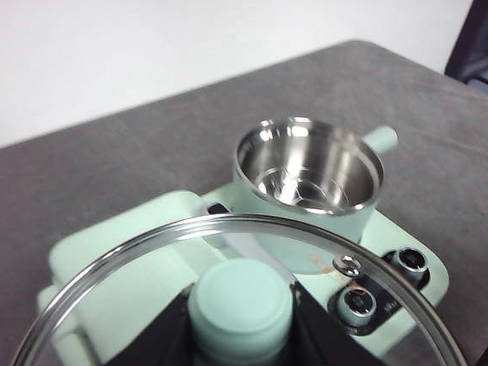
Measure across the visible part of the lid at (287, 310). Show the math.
Physical span ~ 14.8 cm
Opposite edges: (43, 310), (433, 310)
Apparent span = 433 - 43 = 390 px
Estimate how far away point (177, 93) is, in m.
0.763
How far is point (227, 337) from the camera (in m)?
0.099
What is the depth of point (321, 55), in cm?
93.7
